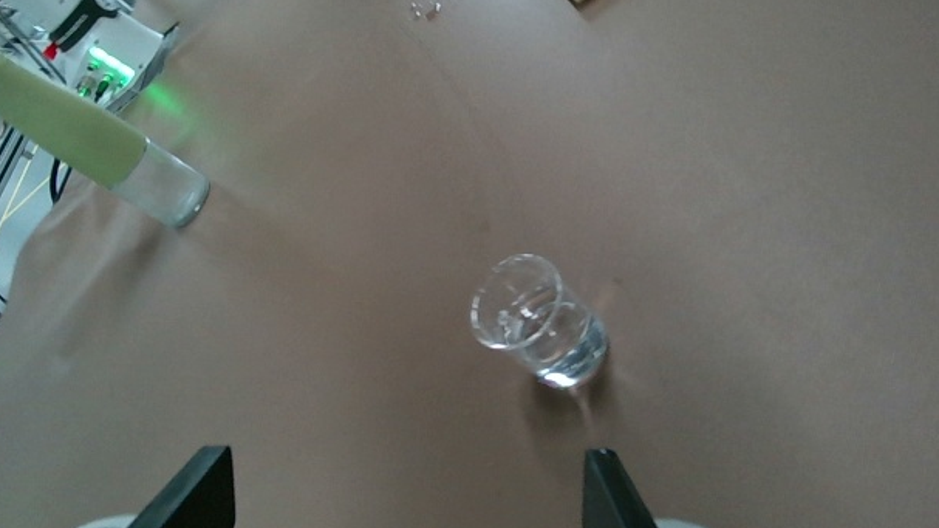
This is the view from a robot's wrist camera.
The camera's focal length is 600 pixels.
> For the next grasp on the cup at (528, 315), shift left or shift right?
Right.
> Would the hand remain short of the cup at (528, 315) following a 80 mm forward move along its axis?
Yes.
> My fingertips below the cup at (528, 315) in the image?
Yes.
